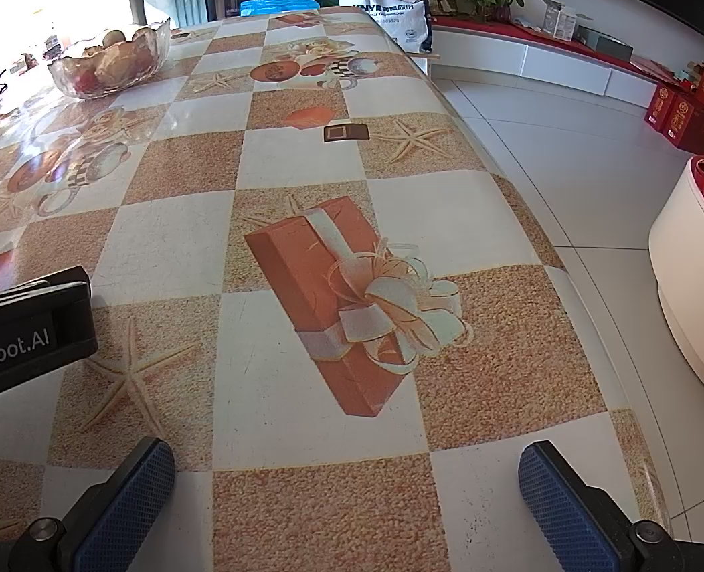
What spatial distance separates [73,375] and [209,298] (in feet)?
0.196

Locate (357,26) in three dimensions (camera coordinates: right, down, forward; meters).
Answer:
(0.007, -0.287, 0.391)

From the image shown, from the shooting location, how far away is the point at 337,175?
0.640 ft

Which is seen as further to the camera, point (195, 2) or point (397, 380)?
point (195, 2)

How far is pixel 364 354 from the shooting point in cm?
13.0

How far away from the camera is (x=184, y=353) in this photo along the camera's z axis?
130 millimetres

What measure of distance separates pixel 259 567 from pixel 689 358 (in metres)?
1.079

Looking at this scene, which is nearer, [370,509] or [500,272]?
[370,509]

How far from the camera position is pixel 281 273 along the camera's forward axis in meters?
0.153

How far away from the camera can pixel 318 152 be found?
21.0 cm

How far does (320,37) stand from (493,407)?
38.4cm

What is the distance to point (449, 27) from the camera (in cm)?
150.9

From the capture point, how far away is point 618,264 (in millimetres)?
964

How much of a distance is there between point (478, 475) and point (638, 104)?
8.558ft

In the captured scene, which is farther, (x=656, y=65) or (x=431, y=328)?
(x=656, y=65)

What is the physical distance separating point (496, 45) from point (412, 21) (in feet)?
1.653

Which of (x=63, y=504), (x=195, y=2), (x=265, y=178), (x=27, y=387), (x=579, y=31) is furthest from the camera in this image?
(x=579, y=31)

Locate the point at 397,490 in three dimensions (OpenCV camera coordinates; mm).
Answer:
(13, 55, 102)

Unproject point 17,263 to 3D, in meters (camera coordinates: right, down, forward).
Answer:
(-0.168, -0.016, 0.158)

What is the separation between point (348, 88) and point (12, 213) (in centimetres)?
23.5

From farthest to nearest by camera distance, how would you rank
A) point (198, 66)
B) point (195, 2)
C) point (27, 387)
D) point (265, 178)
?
point (195, 2), point (198, 66), point (265, 178), point (27, 387)

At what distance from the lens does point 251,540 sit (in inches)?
3.61

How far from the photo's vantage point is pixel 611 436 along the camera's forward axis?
0.107m
